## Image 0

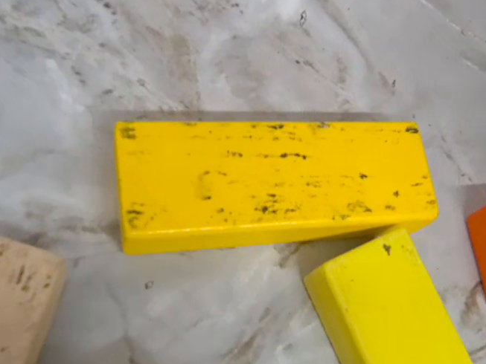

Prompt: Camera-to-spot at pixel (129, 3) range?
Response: Roughly 159 millimeters from the viewpoint.

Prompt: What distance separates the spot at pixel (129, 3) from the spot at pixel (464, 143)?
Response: Best guess: 118 millimeters.

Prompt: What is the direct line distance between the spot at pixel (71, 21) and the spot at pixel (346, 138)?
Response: Straight line: 85 millimeters.

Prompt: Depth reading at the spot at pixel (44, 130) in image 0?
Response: Somewhere near 136 millimeters.

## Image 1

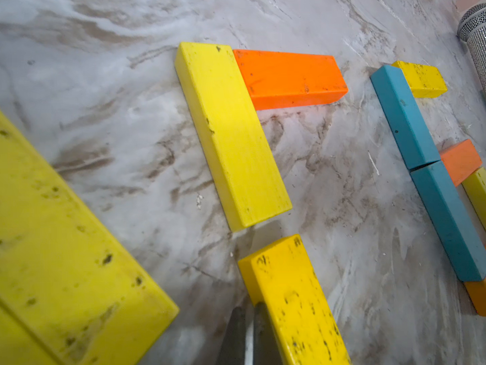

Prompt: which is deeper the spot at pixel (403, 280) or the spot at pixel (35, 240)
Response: My answer is the spot at pixel (403, 280).

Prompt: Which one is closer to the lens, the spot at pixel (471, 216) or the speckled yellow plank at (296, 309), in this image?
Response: The closer one is the speckled yellow plank at (296, 309).

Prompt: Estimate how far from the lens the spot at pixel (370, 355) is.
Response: Roughly 121 millimeters from the viewpoint.

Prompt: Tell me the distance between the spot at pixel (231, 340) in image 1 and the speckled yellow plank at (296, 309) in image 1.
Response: It's about 32 millimeters.

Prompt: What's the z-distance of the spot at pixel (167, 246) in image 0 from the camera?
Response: The spot at pixel (167, 246) in image 0 sits about 126 millimeters away.

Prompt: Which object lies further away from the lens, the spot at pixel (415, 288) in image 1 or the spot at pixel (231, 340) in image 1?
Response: The spot at pixel (415, 288) in image 1 is deeper.

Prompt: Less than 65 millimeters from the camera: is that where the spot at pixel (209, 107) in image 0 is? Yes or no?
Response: no

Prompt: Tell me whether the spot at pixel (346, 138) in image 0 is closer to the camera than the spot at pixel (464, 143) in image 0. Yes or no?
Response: yes

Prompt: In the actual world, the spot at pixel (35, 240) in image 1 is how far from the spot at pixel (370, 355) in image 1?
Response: Best guess: 160 millimeters.

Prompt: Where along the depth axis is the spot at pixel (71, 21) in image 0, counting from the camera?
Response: The spot at pixel (71, 21) in image 0 sits about 151 millimeters away.

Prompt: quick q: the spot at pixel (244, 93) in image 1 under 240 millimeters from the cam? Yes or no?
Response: yes

